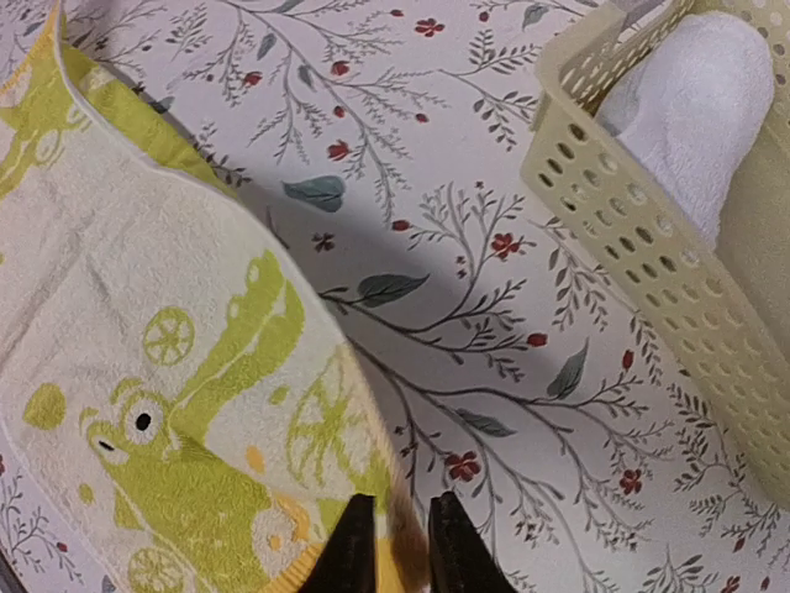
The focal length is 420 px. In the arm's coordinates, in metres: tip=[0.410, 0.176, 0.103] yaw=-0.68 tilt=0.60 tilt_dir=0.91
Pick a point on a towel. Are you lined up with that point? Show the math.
Towel: at (686, 111)
Where the gripper would land if lowered vertically: (404, 441)
Error right in the picture ≈ 0.130 m
Error up in the picture ≈ 0.136 m
Picture right, in the arm's axes = (cos(yaw), sin(yaw)) = (cos(-0.68), sin(-0.68)) = (0.778, -0.629)
Picture up, in the arm's axes = (-sin(yaw), cos(yaw)) = (0.629, 0.778)
Move = error right × picture right + error up × picture up = 0.130 × (0.778, -0.629) + 0.136 × (0.629, 0.778) = (0.187, 0.024) m
New position = tip + move = (0.410, 0.176) + (0.187, 0.024) = (0.597, 0.200) m
Length of the move = √(0.187² + 0.024²) = 0.189 m
Lined up (within 0.02 m)? 0.189 ≥ 0.02, so no
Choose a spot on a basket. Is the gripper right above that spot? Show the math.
Basket: at (711, 303)
Where the gripper would land if lowered vertically: (404, 441)
Error right in the picture ≈ 0.117 m
Error up in the picture ≈ 0.051 m
Picture right, in the arm's axes = (cos(yaw), sin(yaw)) = (cos(-0.68), sin(-0.68)) = (0.778, -0.629)
Picture up, in the arm's axes = (-sin(yaw), cos(yaw)) = (0.629, 0.778)
Move = error right × picture right + error up × picture up = 0.117 × (0.778, -0.629) + 0.051 × (0.629, 0.778) = (0.123, -0.034) m
New position = tip + move = (0.410, 0.176) + (0.123, -0.034) = (0.533, 0.142) m
Length of the move = √(0.123² + (-0.034)²) = 0.128 m
Lined up (within 0.02 m)? 0.128 ≥ 0.02, so no
